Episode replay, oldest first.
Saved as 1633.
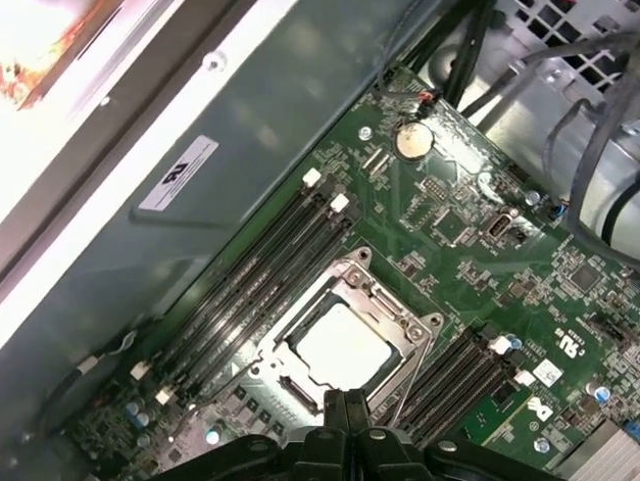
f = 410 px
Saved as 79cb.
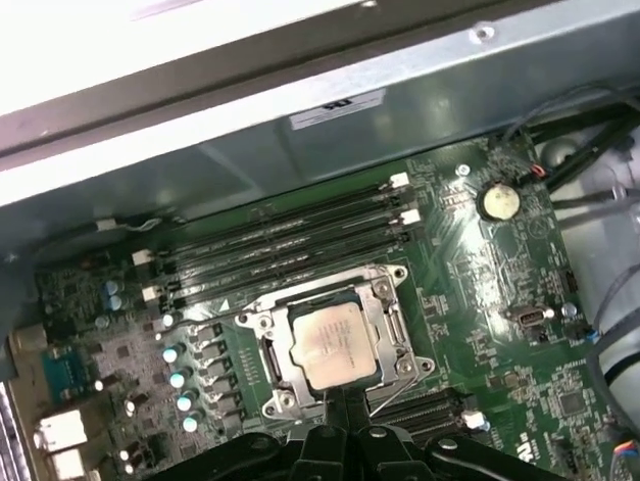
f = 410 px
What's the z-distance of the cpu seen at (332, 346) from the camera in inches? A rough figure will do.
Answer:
9
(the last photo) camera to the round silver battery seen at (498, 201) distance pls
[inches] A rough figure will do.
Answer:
9
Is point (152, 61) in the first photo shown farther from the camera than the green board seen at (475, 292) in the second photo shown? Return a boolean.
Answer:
false
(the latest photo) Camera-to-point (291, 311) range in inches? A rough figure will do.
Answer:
9
